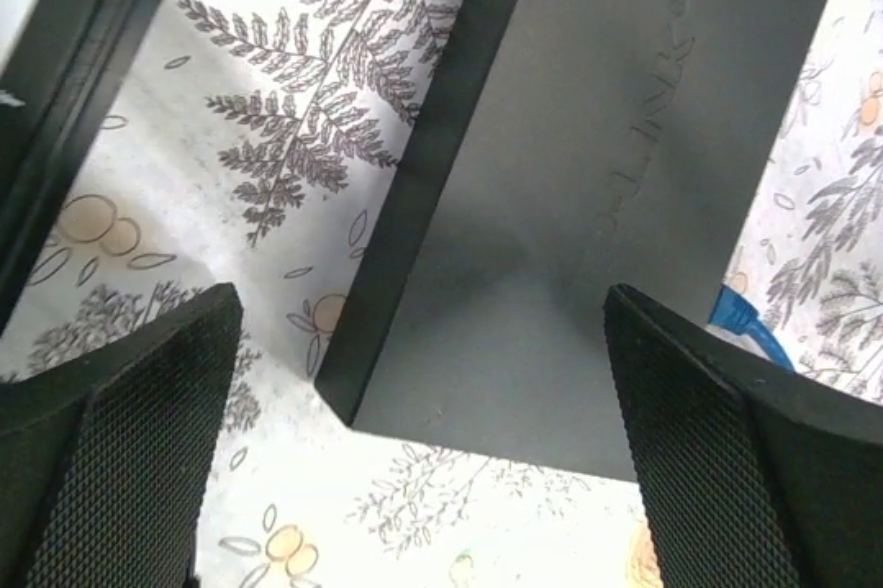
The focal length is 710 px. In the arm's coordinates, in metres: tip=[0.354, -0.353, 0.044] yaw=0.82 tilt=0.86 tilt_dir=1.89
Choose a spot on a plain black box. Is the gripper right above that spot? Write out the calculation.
Plain black box: pixel (584, 162)
Where the gripper would land: (414, 284)
Offset right in the image ~ 0.045 m
Offset up in the image ~ 0.025 m
Image right, in the arm's axes = (cos(yaw), sin(yaw)) = (cos(0.82), sin(0.82)) = (0.682, 0.731)
Image up, in the arm's axes = (-sin(yaw), cos(yaw)) = (-0.731, 0.682)
Move = offset right * image right + offset up * image up = 0.045 * (0.682, 0.731) + 0.025 * (-0.731, 0.682) = (0.012, 0.050) m
Goal = tip + move = (0.354, -0.353) + (0.012, 0.050) = (0.366, -0.303) m
Length of the move = sqrt(0.012**2 + 0.050**2) = 0.051 m
Lined up (within 0.02 m)? 0.051 >= 0.02, so no
